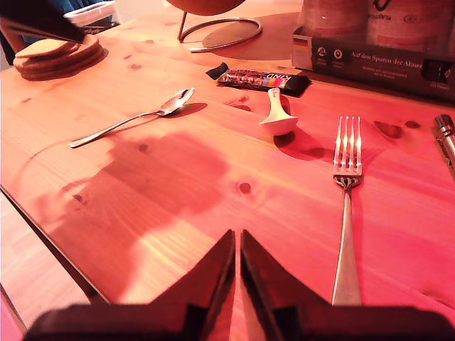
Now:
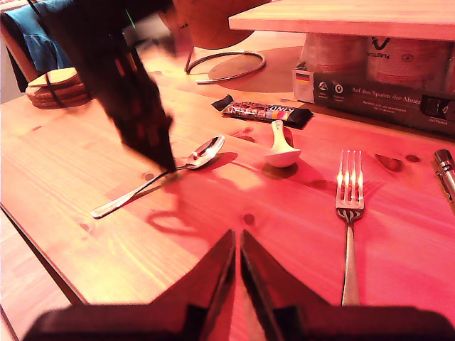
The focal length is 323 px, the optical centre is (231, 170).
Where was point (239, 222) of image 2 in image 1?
[236, 191]
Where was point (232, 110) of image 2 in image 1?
[228, 78]
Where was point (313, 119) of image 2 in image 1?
[311, 87]
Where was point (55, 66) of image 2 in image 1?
[44, 35]
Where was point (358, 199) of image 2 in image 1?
[356, 166]
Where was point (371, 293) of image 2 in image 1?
[368, 257]
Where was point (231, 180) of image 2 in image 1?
[227, 150]
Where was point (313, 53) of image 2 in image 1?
[311, 16]
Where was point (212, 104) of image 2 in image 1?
[207, 73]
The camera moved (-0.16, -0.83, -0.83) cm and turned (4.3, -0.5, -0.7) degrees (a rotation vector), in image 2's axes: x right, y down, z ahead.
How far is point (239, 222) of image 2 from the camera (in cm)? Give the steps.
Match in image 1: (236, 191)
Lens distortion: small
Corrected for the turn = (236, 191) rotated by (-4.3, 0.5, 0.7) degrees = (238, 216)
Shift in y = 216 - 222 = -6 px, too small to triangulate
Estimated depth ≈ 33.7 cm
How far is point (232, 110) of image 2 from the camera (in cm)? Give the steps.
Match in image 1: (228, 78)
Lens distortion: small
Corrected for the turn = (228, 78) rotated by (-4.3, 0.5, 0.7) degrees = (232, 104)
Shift in y = 104 - 110 = -6 px, too small to triangulate
Estimated depth ≈ 54.3 cm
